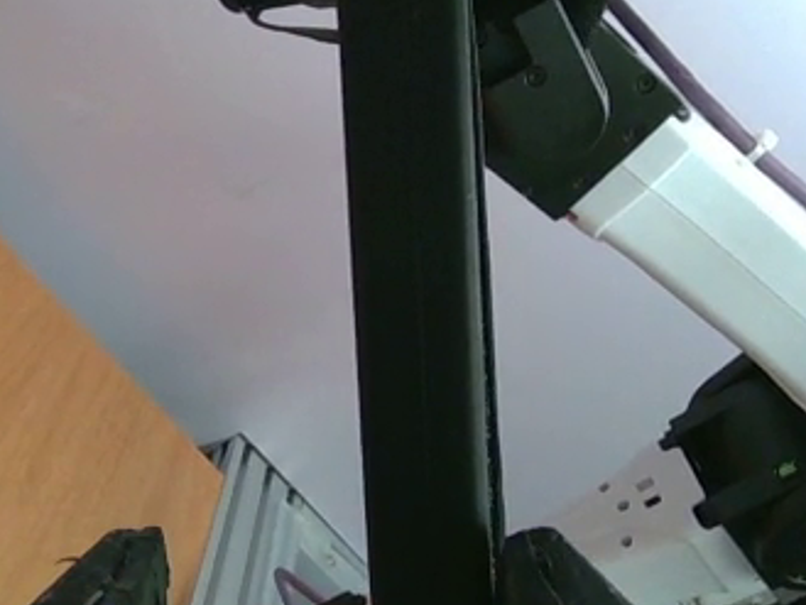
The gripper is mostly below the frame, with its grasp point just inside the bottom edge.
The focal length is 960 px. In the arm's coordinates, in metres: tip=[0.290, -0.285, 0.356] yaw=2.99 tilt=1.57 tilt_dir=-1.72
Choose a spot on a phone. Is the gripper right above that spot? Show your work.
Phone: pixel (417, 202)
Where the gripper would land: (329, 582)
Offset right in the image ≈ -0.021 m, ignoring height (the point only appears right of the landing spot because of the viewpoint)
Offset up in the image ≈ 0.014 m
Image right, in the arm's axes = (cos(yaw), sin(yaw)) = (cos(2.99), sin(2.99)) = (-0.989, 0.151)
Image up, in the arm's axes = (-sin(yaw), cos(yaw)) = (-0.151, -0.989)
Move = offset right × image right + offset up × image up = -0.021 × (-0.989, 0.151) + 0.014 × (-0.151, -0.989) = (0.019, -0.017) m
Goal = tip + move = (0.290, -0.285) + (0.019, -0.017) = (0.309, -0.302) m
Distance to move = √(0.019² + (-0.017)²) = 0.025 m
Lined up (within 0.02 m)? 0.025 ≥ 0.02, so no
